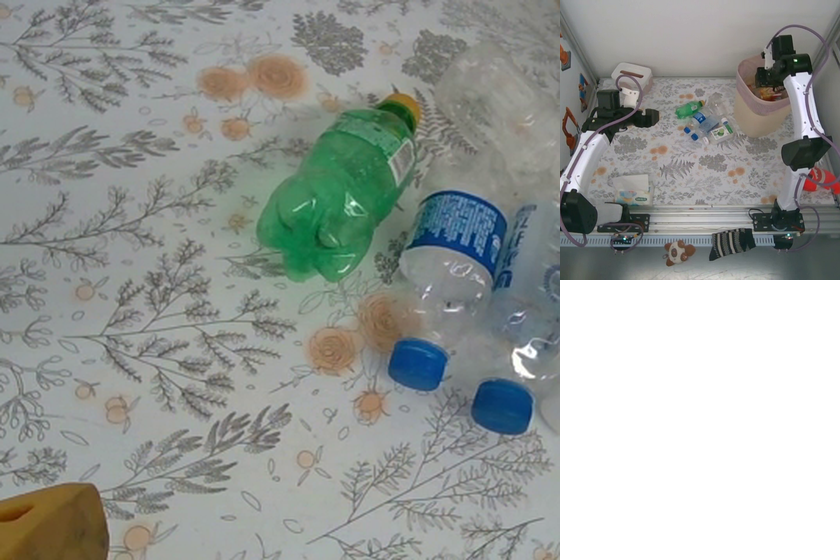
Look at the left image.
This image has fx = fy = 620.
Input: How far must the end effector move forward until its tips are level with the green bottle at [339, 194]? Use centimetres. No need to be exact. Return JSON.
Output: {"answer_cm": 24}
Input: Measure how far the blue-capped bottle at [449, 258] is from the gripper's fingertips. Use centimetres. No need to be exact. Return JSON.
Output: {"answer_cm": 26}
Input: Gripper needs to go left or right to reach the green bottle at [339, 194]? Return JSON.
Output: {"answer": "left"}
